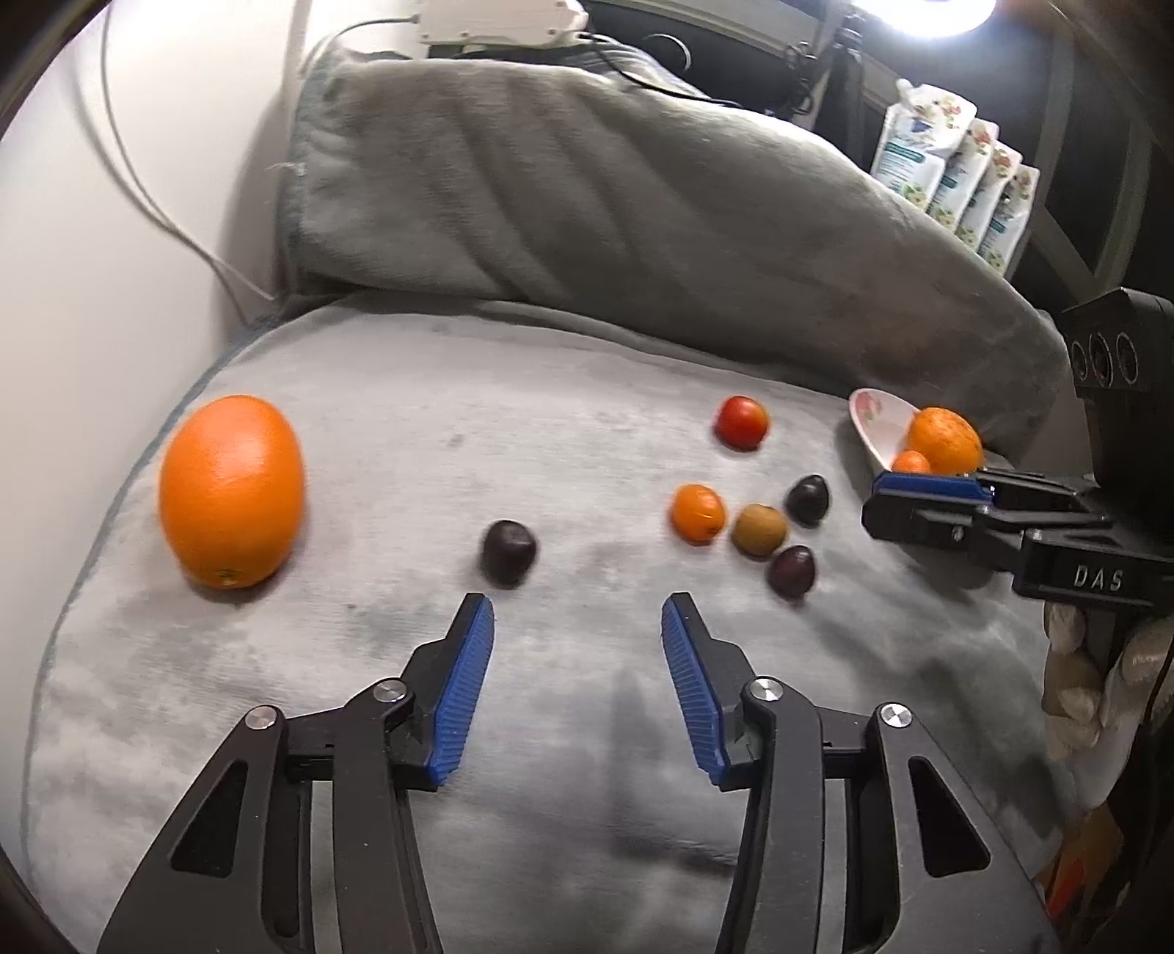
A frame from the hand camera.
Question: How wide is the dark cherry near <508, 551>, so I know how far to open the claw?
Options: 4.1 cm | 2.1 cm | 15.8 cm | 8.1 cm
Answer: 2.1 cm

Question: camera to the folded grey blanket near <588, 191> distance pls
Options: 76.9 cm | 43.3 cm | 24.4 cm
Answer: 24.4 cm

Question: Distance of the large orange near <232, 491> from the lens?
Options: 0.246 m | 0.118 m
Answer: 0.118 m

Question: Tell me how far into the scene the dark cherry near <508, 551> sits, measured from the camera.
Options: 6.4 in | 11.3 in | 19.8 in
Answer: 6.4 in

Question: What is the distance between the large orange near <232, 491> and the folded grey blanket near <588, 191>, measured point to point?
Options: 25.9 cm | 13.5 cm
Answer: 25.9 cm

